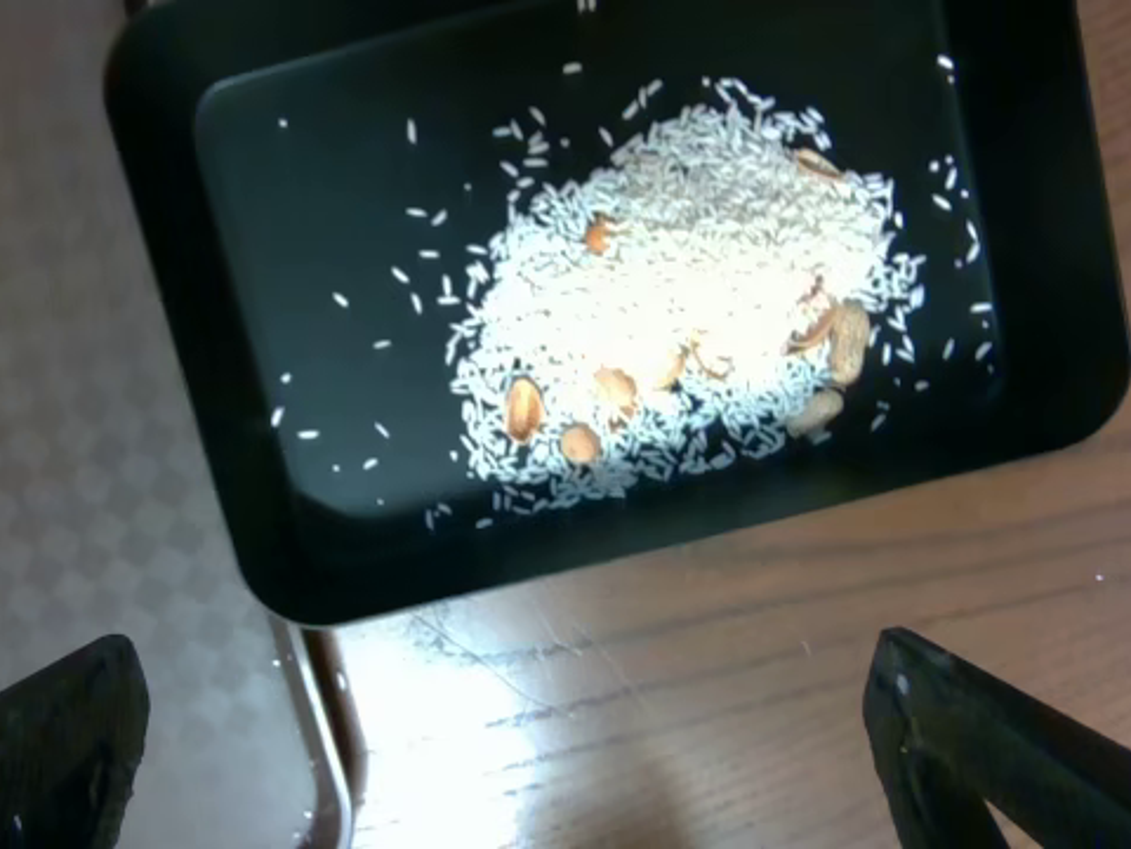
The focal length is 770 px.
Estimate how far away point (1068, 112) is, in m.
0.22
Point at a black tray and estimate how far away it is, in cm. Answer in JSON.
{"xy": [279, 227], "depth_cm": 25.5}
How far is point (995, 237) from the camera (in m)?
0.25
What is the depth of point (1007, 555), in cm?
27.0
